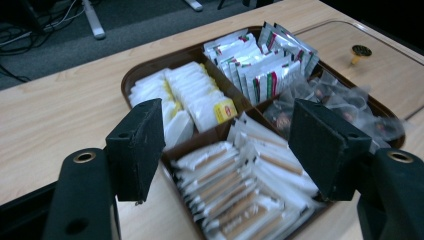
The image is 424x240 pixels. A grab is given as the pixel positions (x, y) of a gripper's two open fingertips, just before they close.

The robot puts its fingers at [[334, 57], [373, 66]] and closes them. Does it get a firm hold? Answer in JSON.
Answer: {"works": true}

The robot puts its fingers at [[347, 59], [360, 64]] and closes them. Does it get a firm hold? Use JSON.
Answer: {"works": false, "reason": "too_narrow"}

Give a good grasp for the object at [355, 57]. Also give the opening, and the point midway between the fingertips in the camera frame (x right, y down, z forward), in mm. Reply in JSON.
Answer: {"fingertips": [[339, 55], [369, 68]], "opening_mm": 54, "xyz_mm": [260, -104, 390]}

